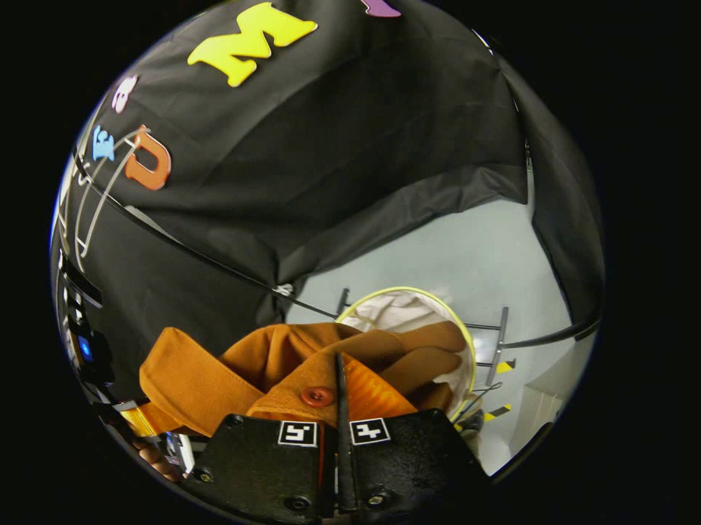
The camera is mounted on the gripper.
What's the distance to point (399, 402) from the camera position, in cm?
8.6 centimetres
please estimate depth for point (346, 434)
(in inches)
2.4 inches
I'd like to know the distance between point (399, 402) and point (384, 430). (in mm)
31 millimetres
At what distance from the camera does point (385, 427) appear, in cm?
5.9 centimetres
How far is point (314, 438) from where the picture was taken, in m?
0.053 metres
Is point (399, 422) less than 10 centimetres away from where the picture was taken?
yep
